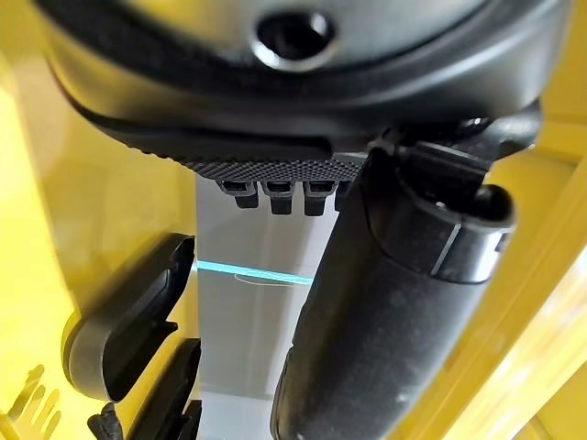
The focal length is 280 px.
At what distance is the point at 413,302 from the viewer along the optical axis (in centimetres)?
7.3

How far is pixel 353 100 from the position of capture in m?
0.05

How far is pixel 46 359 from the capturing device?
25.7 centimetres

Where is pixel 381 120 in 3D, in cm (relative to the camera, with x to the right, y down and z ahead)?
(1.6, -2.4, 5.9)

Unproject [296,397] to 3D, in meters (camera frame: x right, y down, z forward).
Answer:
(-0.004, 0.059, 0.099)

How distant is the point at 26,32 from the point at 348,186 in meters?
0.17

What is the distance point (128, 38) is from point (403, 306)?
8.1 centimetres

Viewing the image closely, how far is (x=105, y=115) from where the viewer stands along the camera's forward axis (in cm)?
6.3

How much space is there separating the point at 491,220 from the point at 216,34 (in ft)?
0.22

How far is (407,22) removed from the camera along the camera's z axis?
0.04 m

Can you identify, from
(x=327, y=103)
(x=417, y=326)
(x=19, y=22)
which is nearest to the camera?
(x=327, y=103)

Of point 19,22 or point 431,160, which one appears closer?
point 431,160

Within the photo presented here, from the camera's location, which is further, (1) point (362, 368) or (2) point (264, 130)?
(1) point (362, 368)

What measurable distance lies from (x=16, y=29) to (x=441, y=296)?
212 millimetres

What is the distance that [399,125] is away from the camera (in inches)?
2.40

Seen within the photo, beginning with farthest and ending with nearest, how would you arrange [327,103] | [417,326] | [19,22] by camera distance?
[19,22], [417,326], [327,103]

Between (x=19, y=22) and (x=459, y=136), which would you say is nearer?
(x=459, y=136)

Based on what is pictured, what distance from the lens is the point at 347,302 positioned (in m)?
0.08

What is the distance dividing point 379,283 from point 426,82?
0.05 m

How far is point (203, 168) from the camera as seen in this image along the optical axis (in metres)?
0.10

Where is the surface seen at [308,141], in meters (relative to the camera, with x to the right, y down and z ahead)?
(0.000, -0.022, 0.066)

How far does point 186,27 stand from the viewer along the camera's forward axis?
45 millimetres
